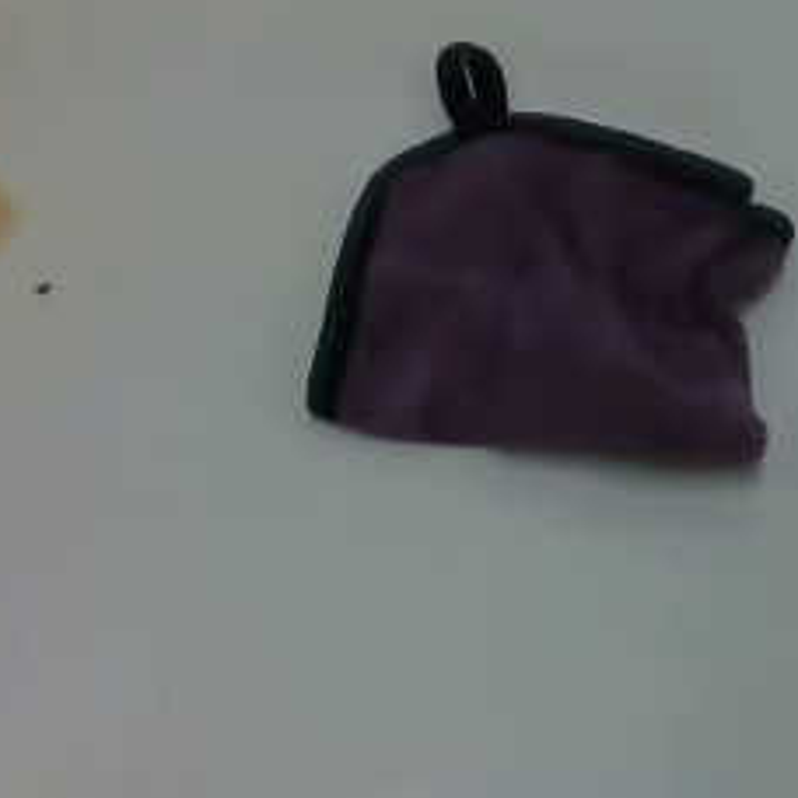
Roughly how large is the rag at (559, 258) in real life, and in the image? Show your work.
True span ≈ 11.8 cm
Edges: (349, 231), (773, 287)
Span in the image = √((773 − 349)² + (287 − 231)²) = 428 px
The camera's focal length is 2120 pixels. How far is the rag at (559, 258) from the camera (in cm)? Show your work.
Distance from the camera = focal length × true span ÷ span in the image = 2120 × 11.8 ÷ 428 = 58.4 cm
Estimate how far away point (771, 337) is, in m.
0.585
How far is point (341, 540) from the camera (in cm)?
54.4
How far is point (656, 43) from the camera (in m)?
0.639
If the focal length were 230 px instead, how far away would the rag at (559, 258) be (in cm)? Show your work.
Distance from the camera = focal length × true span ÷ span in the image = 230 × 11.8 ÷ 428 = 6.3 cm
